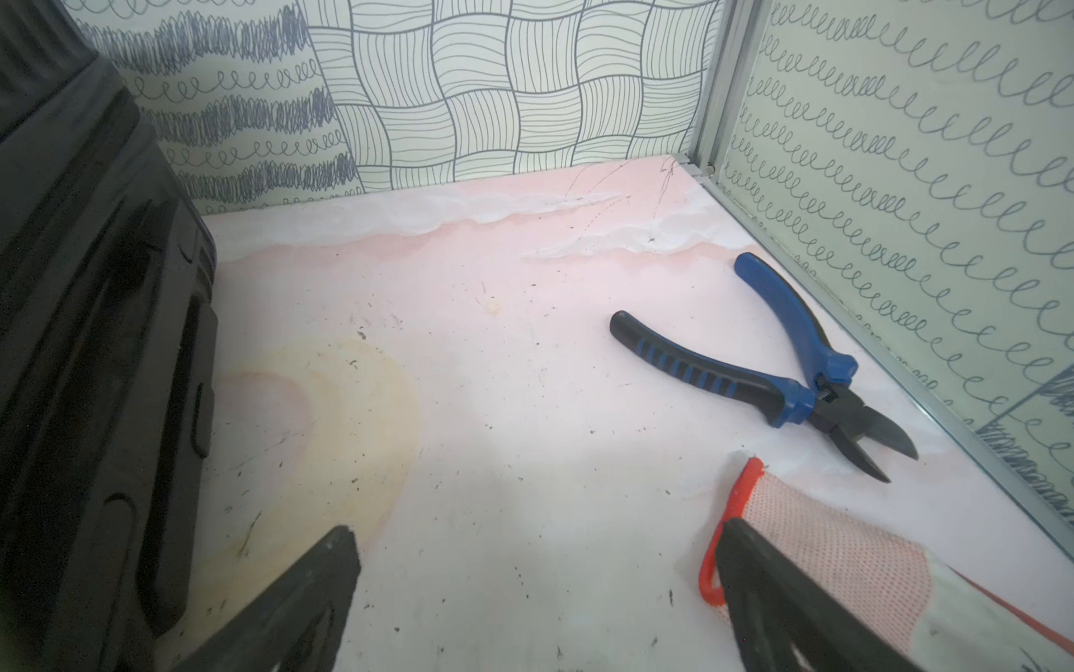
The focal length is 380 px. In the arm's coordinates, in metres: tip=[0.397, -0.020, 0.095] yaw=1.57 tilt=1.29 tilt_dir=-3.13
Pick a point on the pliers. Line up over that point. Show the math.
Pliers: pixel (795, 401)
Going straight down, the gripper lands at: (539, 625)
Offset right in the picture ≈ 0.129 m
Offset up in the picture ≈ 0.082 m
Picture right, in the arm's axes = (cos(yaw), sin(yaw)) = (cos(1.57), sin(1.57)) = (0.001, 1.000)
Picture up, in the arm's axes = (-sin(yaw), cos(yaw)) = (-1.000, 0.001)
Move = offset right × picture right + offset up × picture up = 0.129 × (0.001, 1.000) + 0.082 × (-1.000, 0.001) = (-0.082, 0.129) m
Target = tip + move = (0.397, -0.020) + (-0.082, 0.129) = (0.315, 0.109) m
Length of the move = √((-0.082)² + 0.129²) = 0.153 m
Lined up before the move (within 0.02 m)? 0.153 ≥ 0.02, so no
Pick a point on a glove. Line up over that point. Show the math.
Glove: pixel (842, 558)
Going straight down, the gripper lands at: (539, 625)
Offset right in the picture ≈ 0.118 m
Offset up in the picture ≈ 0.017 m
Picture right, in the arm's axes = (cos(yaw), sin(yaw)) = (cos(1.57), sin(1.57)) = (0.001, 1.000)
Picture up, in the arm's axes = (-sin(yaw), cos(yaw)) = (-1.000, 0.001)
Move = offset right × picture right + offset up × picture up = 0.118 × (0.001, 1.000) + 0.017 × (-1.000, 0.001) = (-0.017, 0.118) m
Target = tip + move = (0.397, -0.020) + (-0.017, 0.118) = (0.380, 0.098) m
Length of the move = √((-0.017)² + 0.118²) = 0.119 m
Lined up before the move (within 0.02 m)? 0.119 ≥ 0.02, so no
